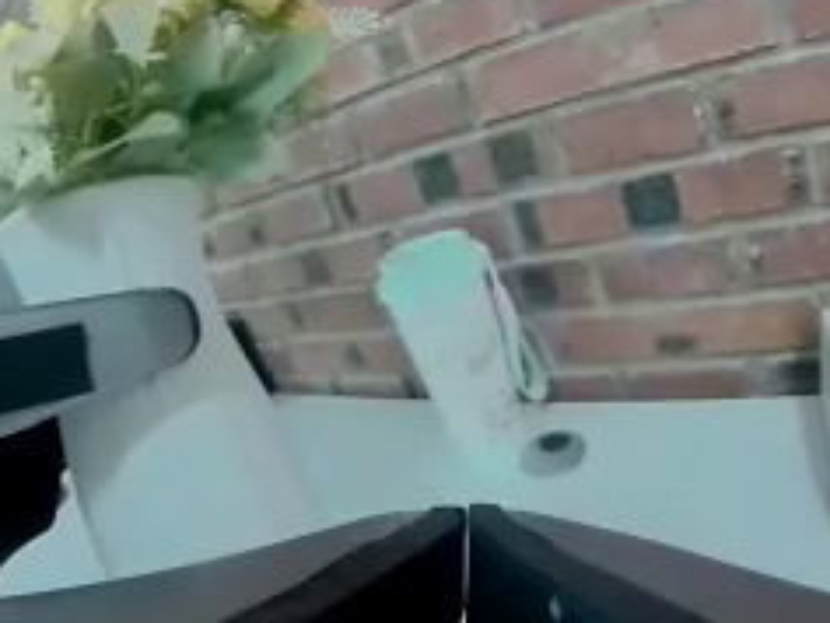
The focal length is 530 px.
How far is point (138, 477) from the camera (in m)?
0.14
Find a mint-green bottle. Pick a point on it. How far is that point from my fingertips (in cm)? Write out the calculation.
Where the fingertips would meet: at (421, 505), depth: about 10.7 cm
Mint-green bottle: at (453, 330), depth: about 40.1 cm
Ahead = object depth - fingertip depth = 40.1 - 10.7 = 29.4 cm
Right of the fingertips: about 0.7 cm
Down from the fingertips: about 0.3 cm
Distance = sqrt(ahead^2 + right^2 + down^2) = sqrt(29.4^2 + 0.7^2 + 0.3^2) = 29.4 cm
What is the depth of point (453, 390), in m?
0.42
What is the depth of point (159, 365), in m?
0.14
